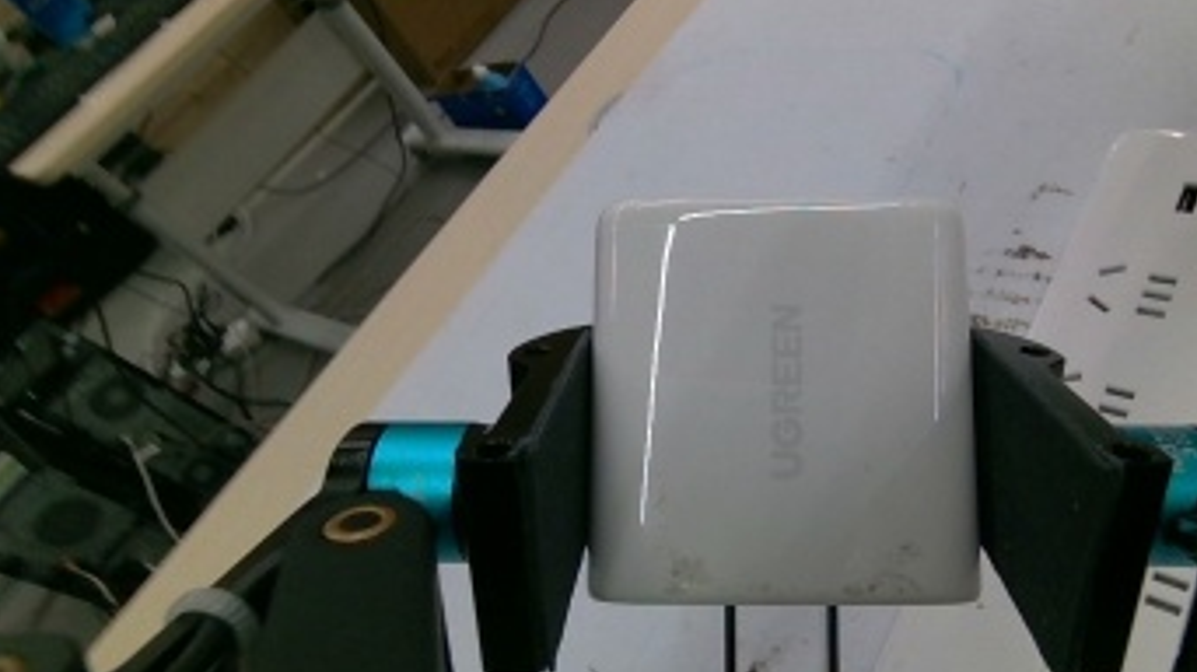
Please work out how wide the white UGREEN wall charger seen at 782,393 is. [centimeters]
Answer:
About 4 centimeters, judging by the image.
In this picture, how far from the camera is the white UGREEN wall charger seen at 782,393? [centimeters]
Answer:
That's 9 centimeters.
